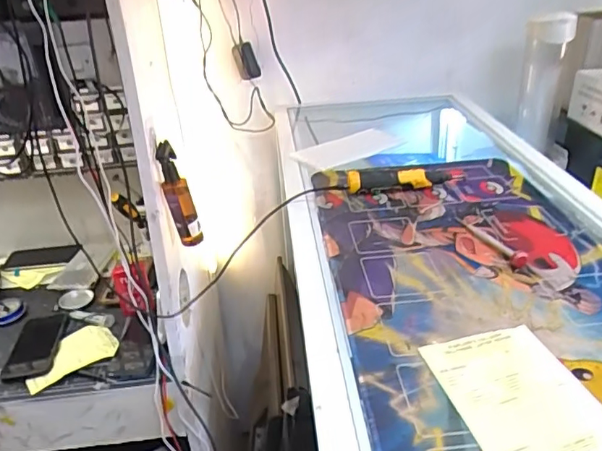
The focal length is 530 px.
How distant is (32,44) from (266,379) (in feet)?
2.302

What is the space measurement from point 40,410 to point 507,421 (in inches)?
28.25

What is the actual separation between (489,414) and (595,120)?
2.513ft

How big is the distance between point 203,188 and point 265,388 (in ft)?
1.532

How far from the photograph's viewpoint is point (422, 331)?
480 millimetres

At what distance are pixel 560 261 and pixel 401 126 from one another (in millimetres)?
609

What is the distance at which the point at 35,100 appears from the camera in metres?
0.704

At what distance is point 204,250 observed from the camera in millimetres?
1291

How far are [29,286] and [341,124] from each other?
71.5 centimetres

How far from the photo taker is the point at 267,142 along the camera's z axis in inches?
44.39

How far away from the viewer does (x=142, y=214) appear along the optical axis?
1040 mm

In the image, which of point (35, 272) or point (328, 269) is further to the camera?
point (35, 272)

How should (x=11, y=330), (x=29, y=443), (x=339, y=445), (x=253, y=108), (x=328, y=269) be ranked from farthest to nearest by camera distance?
(x=253, y=108) > (x=11, y=330) > (x=29, y=443) > (x=328, y=269) > (x=339, y=445)

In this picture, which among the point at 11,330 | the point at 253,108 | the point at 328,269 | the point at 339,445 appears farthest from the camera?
the point at 253,108

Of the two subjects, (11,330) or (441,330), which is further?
(11,330)

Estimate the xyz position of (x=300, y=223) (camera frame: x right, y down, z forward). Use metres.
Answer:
(0.000, -0.002, 0.693)

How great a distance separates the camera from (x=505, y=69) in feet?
3.695

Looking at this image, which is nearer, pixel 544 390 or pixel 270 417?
pixel 544 390

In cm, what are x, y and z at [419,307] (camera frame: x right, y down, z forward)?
(11.4, 7.9, 51.2)

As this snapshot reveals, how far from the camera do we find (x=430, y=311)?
50.4cm

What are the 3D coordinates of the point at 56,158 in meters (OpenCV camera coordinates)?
(-0.429, -0.118, 0.932)

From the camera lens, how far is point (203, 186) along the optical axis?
1208 mm

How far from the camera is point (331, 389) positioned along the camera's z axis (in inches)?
16.74
